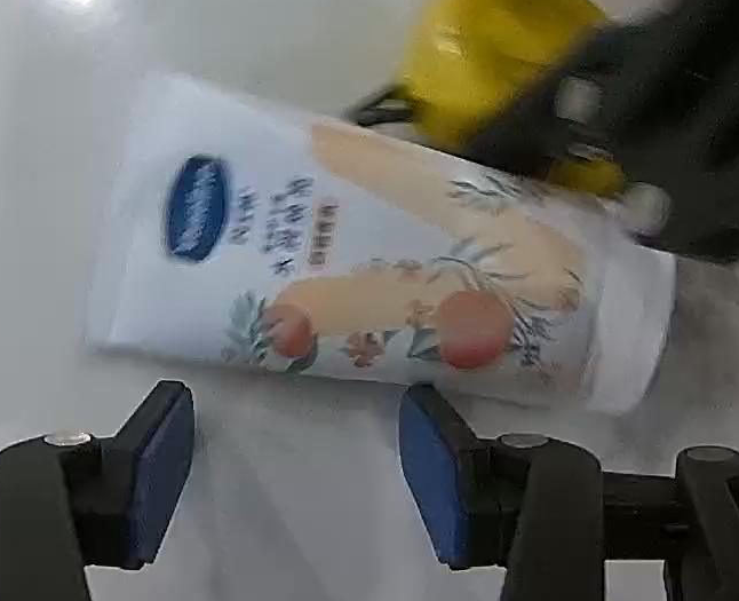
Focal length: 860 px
Along the camera's viewing axis, the spot at (300, 342) is 162 millimeters out.
The distance between the camera and the spot at (622, 85) comes out to 118 millimeters.
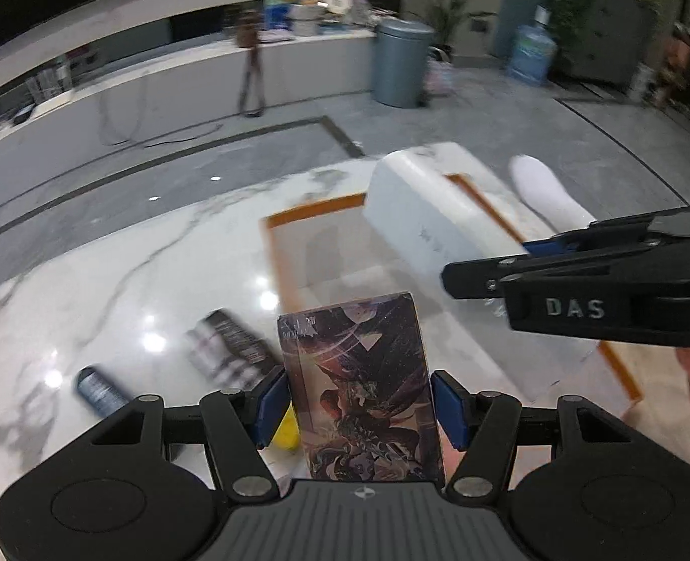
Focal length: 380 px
Along the camera's viewing axis, the spot at (353, 403) is 118 millimeters out.
The distance between the camera and the spot at (55, 137) comes out to 1148 millimeters.
